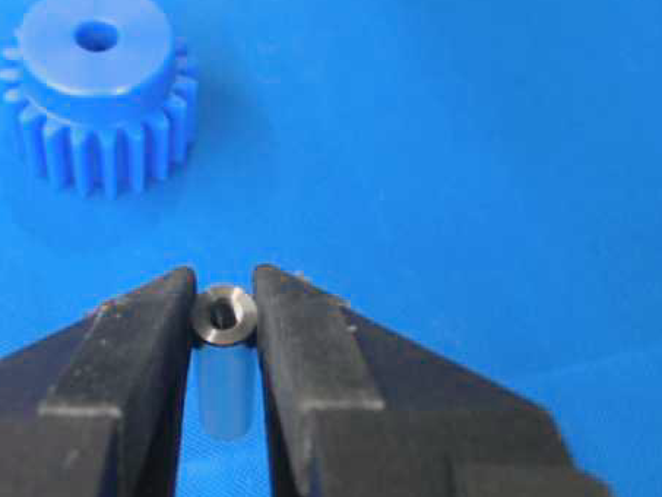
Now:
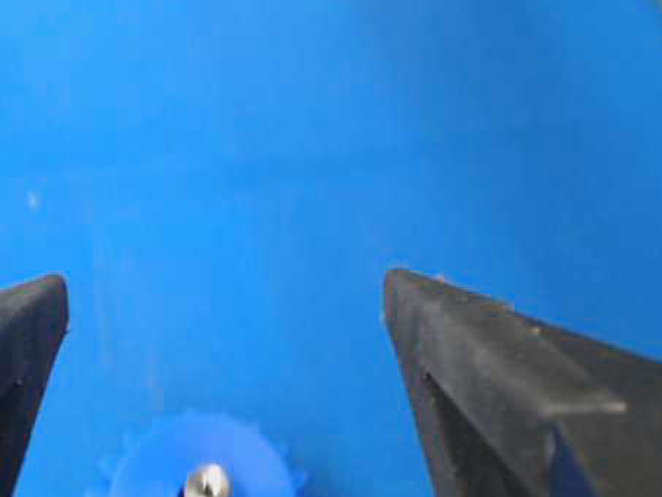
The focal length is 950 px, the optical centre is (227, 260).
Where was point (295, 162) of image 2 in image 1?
out of view
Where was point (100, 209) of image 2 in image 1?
out of view
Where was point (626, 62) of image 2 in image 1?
out of view
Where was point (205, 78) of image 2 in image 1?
out of view
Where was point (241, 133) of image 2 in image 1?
out of view
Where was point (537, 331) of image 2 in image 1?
on the gripper
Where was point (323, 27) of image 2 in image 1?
out of view
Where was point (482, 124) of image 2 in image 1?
out of view
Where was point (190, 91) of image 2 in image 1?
out of view
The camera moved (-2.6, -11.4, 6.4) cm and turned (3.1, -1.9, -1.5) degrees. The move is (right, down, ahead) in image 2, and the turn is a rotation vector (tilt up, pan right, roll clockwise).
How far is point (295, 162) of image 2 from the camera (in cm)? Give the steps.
In image 1: out of view, so can't triangulate
Depth ≈ 35.4 cm
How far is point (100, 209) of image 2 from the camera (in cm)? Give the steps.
In image 1: out of view, so can't triangulate
Depth ≈ 33.8 cm
